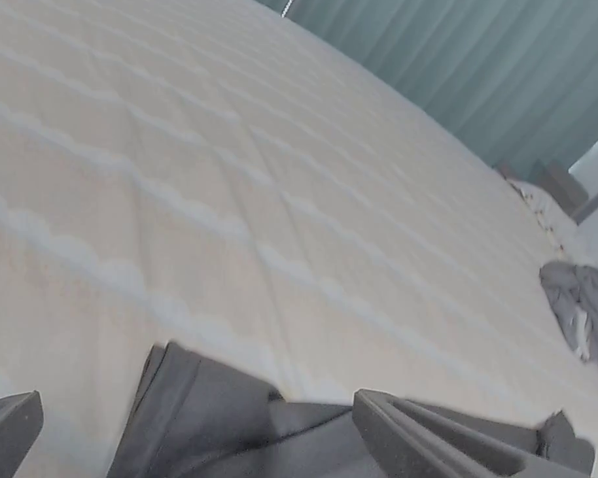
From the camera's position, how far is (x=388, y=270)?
0.32 metres

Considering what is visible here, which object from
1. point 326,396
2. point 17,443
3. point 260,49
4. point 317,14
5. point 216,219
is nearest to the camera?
point 17,443

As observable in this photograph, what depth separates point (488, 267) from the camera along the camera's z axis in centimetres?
52.5

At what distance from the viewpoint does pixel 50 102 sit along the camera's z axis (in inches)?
7.80

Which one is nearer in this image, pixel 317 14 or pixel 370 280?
pixel 370 280

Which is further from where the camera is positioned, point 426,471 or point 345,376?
point 345,376

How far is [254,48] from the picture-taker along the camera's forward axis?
1.857 ft

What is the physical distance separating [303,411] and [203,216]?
0.441 ft

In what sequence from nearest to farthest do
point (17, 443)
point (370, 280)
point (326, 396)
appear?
point (17, 443)
point (326, 396)
point (370, 280)

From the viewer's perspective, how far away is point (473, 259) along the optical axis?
497 millimetres

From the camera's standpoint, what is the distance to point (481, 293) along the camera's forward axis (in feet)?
1.44

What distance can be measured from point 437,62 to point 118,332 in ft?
5.68

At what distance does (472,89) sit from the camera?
1.54 meters

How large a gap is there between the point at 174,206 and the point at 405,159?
0.50 m

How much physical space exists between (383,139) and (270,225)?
0.42 meters

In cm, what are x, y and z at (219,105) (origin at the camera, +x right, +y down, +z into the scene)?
(-7.8, -14.1, 33.6)

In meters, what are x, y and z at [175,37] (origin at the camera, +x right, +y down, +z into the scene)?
(-0.157, -0.287, 0.412)

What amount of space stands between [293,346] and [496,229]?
686 mm

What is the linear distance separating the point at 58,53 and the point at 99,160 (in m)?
0.17

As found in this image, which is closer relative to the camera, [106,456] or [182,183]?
[106,456]

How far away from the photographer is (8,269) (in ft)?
0.38

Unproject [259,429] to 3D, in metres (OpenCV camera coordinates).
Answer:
(-0.014, 0.084, 0.140)

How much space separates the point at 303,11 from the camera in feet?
4.33
